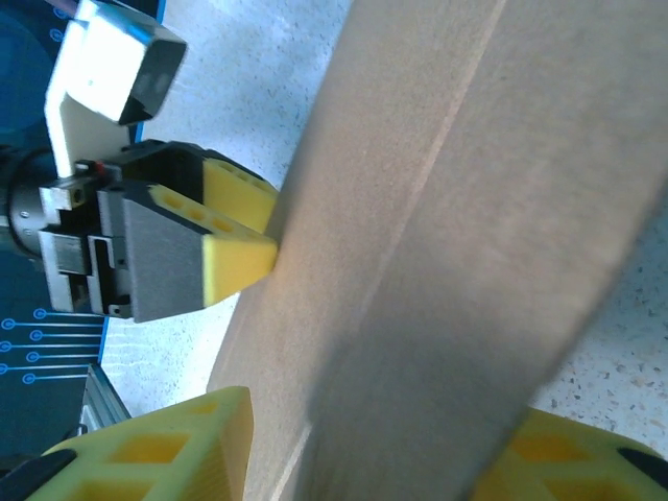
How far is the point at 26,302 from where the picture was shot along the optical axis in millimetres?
653

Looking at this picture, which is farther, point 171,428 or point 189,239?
point 189,239

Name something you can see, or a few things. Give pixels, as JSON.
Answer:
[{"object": "box", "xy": [449, 209]}]

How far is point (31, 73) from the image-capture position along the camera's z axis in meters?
0.626

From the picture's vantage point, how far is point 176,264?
0.558 feet

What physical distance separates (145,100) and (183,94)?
1.268ft

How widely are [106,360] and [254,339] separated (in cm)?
57.0

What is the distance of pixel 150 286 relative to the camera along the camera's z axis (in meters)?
0.175

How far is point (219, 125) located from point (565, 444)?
425 mm

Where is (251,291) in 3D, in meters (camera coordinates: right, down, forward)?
(-0.044, 0.019, 0.215)

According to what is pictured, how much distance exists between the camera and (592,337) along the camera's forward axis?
14.6 cm

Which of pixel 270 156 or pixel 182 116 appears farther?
pixel 182 116

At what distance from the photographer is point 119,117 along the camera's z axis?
0.175m

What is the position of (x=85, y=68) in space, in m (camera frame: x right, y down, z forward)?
(-0.104, -0.077, 0.168)

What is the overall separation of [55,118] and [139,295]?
0.086m

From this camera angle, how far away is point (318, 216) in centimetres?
16.1

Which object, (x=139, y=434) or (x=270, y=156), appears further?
(x=270, y=156)

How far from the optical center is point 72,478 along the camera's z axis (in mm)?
57
